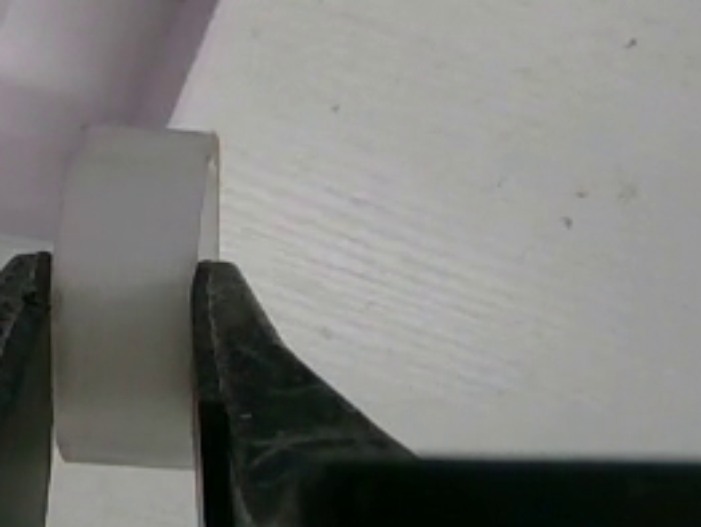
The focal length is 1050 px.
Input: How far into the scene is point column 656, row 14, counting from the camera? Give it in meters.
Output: approximately 0.318 meters
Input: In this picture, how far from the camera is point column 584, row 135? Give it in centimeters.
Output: approximately 32.4 centimeters
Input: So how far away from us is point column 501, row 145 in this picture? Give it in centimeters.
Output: approximately 32.0 centimeters
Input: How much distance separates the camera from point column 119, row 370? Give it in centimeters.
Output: approximately 14.1 centimeters
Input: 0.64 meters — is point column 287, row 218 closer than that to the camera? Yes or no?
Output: yes
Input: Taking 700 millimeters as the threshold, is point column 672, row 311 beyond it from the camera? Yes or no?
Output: no
